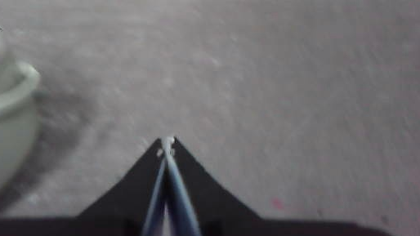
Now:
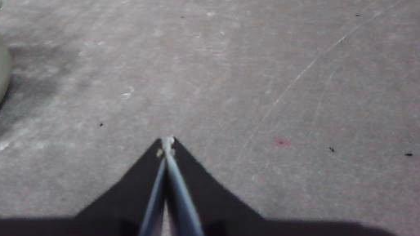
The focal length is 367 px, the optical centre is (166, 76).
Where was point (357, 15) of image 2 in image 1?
[351, 72]
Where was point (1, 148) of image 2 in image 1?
[32, 201]
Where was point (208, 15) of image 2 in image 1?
[215, 63]
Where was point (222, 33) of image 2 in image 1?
[227, 84]
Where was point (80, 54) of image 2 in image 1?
[98, 102]
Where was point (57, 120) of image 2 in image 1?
[80, 172]
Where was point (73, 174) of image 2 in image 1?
hidden
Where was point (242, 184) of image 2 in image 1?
out of view
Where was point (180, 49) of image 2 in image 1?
[188, 100]
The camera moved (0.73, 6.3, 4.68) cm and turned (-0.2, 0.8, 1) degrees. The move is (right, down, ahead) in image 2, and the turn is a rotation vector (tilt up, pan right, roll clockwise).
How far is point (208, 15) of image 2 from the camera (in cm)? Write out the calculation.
In image 1: (215, 63)
Lens distortion: small
With the camera's turn undone = (215, 63) rotated by (0.2, -0.8, -1) degrees = (210, 61)
Parallax in y = 61 − 15 = 46 px
Pixels from centre = 61 − 76 = -15 px
Depth = (focal length × move down − pixels from centre × move ahead) / parallax = (367 × 6.3 − (-15) × 4.68) / 46 = (2312.1 − (-70.2)) / 46 = 2382.3 / 46 = 51.8 cm
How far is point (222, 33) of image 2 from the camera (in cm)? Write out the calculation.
In image 1: (227, 84)
Lens distortion: small
With the camera's turn undone = (227, 84) rotated by (0.2, -0.8, -1) degrees = (222, 82)
Parallax in y = 82 − 33 = 49 px
Pixels from centre = 82 − 76 = 6 px
Depth = (focal length × move down − pixels from centre × move ahead) / parallax = (367 × 6.3 − 6 × 4.68) / 49 = (2312.1 − 28.08) / 49 = 2284.02 / 49 = 46.6 cm
